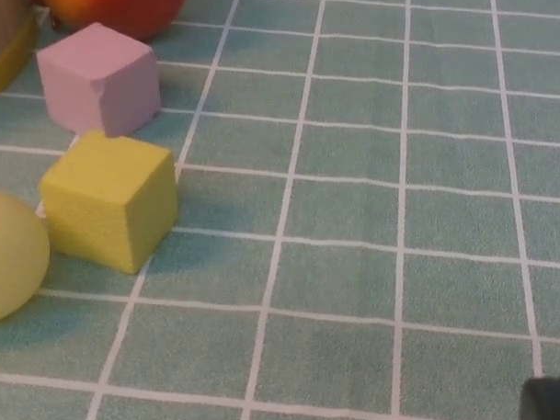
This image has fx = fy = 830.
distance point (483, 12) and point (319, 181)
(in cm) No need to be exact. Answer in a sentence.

My estimate is 17 cm.

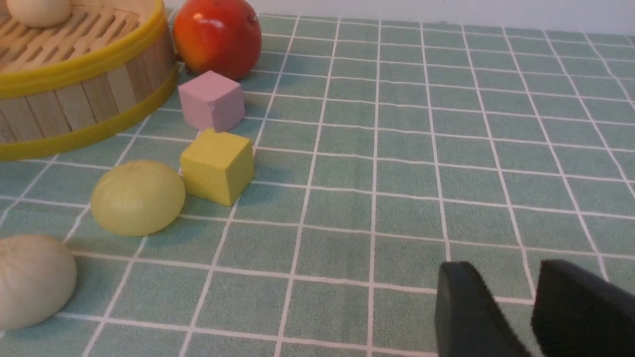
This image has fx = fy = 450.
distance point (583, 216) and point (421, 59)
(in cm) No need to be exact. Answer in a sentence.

My estimate is 23 cm.

